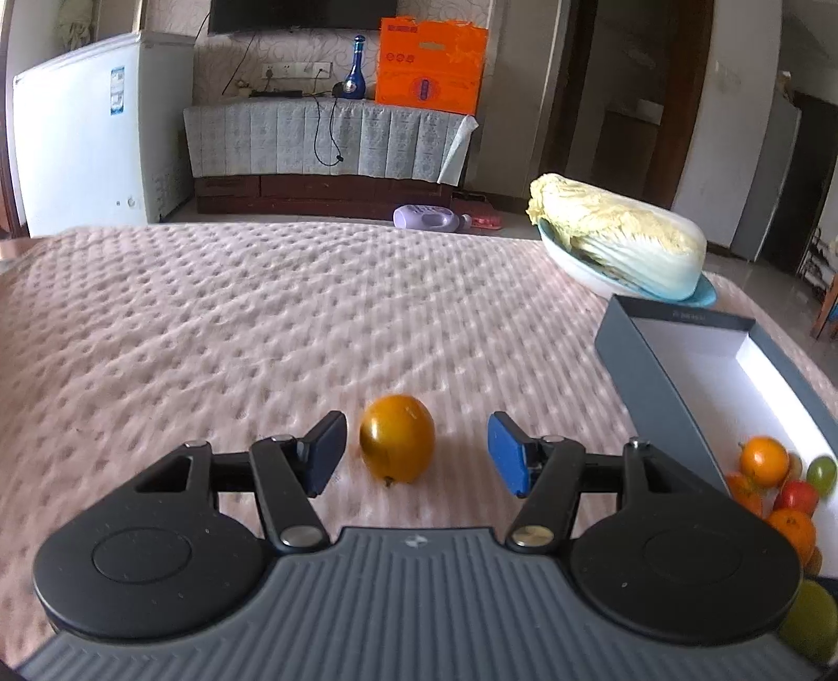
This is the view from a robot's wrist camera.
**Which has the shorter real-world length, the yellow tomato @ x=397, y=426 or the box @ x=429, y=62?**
the yellow tomato

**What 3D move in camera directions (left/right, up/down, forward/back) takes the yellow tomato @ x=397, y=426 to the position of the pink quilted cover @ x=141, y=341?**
left 16.8 centimetres, up 3.1 centimetres, forward 5.2 centimetres

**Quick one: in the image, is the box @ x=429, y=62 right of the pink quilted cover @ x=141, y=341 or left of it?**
right

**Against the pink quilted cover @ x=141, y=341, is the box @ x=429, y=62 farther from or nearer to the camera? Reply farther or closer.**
farther

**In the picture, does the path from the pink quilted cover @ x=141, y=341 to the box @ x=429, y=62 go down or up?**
up

